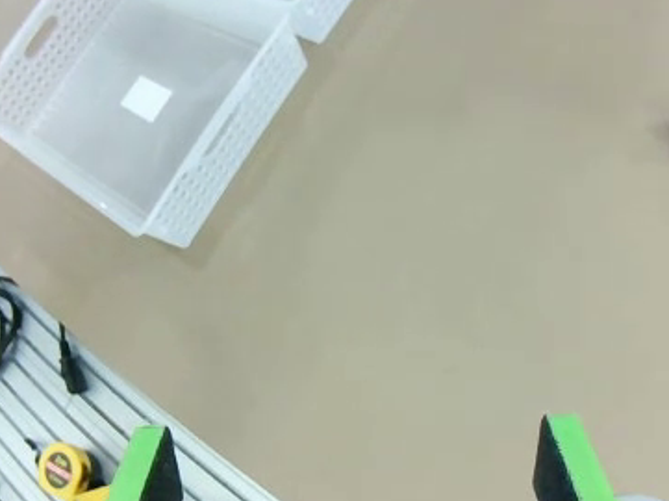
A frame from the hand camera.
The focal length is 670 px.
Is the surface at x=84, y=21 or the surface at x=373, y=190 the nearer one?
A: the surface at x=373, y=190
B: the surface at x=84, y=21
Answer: A
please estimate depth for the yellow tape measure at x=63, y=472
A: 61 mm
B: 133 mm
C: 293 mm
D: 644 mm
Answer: D
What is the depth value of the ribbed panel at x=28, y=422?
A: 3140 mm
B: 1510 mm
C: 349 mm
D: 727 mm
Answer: D
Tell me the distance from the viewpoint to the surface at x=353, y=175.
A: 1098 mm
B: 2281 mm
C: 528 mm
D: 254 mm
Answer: C
